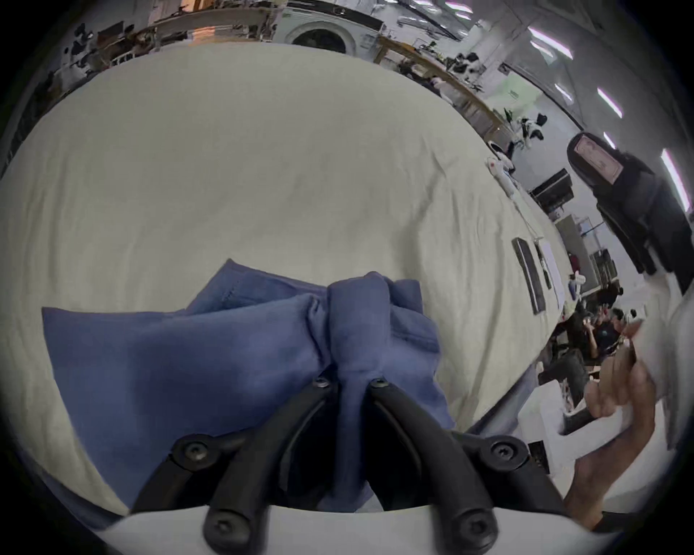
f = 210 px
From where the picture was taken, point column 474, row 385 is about 17.6 cm away.
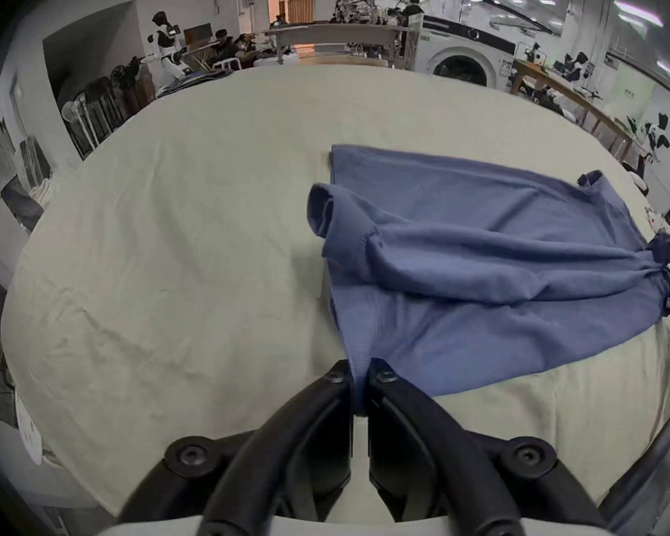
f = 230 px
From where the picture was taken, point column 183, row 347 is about 14.9 cm away.
